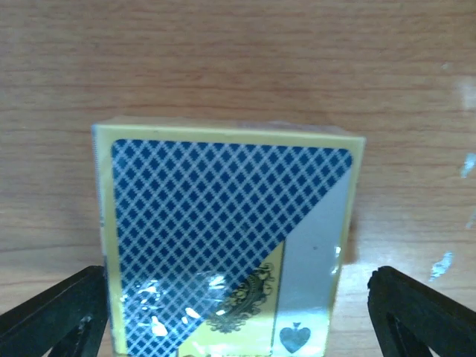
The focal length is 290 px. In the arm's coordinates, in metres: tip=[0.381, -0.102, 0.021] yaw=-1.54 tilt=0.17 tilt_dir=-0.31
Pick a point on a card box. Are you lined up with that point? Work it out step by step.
Card box: pixel (222, 239)
Going straight down, the gripper lands at: (239, 286)
Error right in the picture ≈ -0.005 m
Error up in the picture ≈ 0.023 m
Picture right, in the arm's axes = (cos(yaw), sin(yaw)) = (cos(-1.54), sin(-1.54)) = (0.031, -1.000)
Picture up, in the arm's axes = (-sin(yaw), cos(yaw)) = (1.000, 0.031)
Move = error right × picture right + error up × picture up = -0.005 × (0.031, -1.000) + 0.023 × (1.000, 0.031) = (0.023, 0.006) m
Goal = tip + move = (0.381, -0.102) + (0.023, 0.006) = (0.404, -0.096) m
Length of the move = √(0.023² + 0.006²) = 0.024 m
Lined up (within 0.02 m)? 0.024 ≥ 0.02, so no
